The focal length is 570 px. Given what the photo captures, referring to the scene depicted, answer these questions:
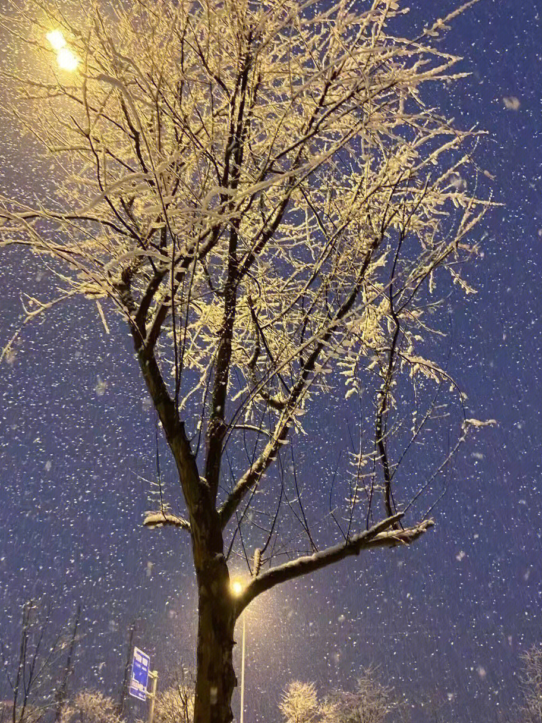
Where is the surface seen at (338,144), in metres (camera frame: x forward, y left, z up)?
(2.18, -0.26, 0.84)

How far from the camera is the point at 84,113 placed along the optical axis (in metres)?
3.23

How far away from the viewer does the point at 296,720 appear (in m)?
35.2

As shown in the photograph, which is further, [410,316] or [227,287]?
[410,316]

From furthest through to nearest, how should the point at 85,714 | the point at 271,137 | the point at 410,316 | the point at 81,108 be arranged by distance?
the point at 85,714 > the point at 410,316 > the point at 81,108 > the point at 271,137

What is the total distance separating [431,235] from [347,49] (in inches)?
64.8

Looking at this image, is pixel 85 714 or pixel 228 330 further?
pixel 85 714

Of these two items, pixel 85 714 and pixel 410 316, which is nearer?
pixel 410 316

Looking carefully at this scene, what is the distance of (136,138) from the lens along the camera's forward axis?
7.96ft

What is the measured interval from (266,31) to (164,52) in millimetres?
525

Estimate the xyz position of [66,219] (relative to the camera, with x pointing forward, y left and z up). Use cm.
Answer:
(247, 89, 62)

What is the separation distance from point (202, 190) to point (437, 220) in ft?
7.52

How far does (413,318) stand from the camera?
14.2 feet

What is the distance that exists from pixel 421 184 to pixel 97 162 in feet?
7.87

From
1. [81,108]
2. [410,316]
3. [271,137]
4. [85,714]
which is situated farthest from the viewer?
[85,714]

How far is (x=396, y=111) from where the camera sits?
2926mm

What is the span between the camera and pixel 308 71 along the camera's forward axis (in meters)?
2.46

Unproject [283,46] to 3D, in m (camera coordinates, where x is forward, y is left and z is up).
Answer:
(2.87, -0.07, 1.61)

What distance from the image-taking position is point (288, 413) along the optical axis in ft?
10.8

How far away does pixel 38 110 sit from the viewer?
119 inches

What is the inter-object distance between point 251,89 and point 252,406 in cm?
198

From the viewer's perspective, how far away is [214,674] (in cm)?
297

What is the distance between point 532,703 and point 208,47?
44.1m
